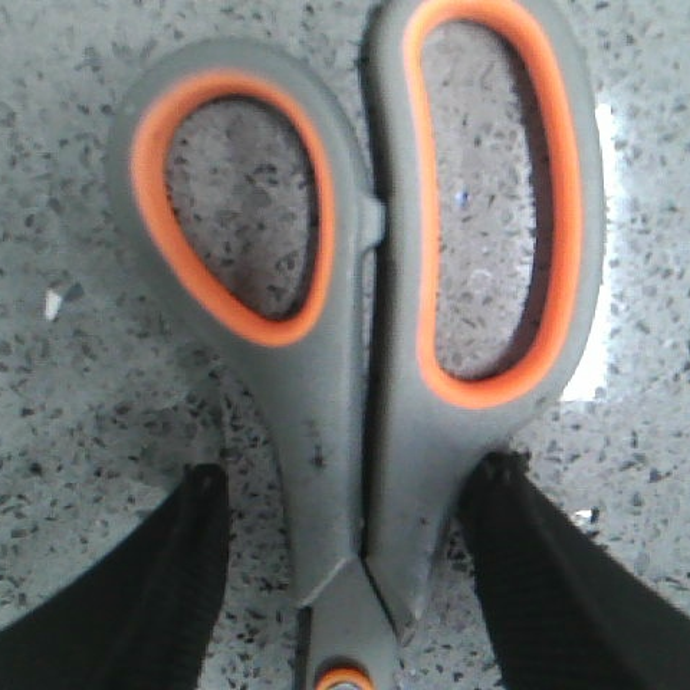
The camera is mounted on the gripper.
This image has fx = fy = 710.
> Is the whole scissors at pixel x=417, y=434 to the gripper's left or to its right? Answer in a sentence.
Relative to the gripper, the whole scissors at pixel x=417, y=434 is on the right.
